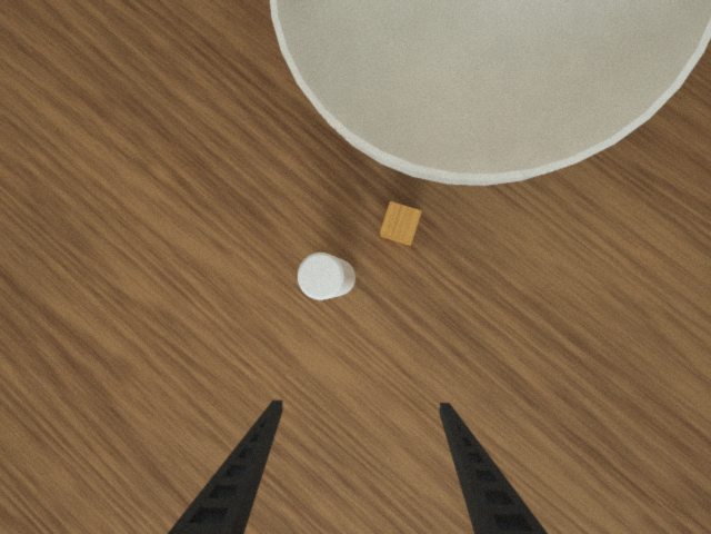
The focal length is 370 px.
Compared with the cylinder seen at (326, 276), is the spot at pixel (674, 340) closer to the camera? No.
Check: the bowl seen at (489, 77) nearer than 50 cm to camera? Yes.
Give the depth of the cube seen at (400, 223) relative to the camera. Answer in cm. I'd estimate 21.4 cm.
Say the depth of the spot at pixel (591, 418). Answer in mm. It's roughly 217 mm from the lens.
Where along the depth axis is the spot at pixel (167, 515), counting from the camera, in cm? It's about 24.2 cm away.
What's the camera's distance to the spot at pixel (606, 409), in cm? Its depth is about 21.7 cm.
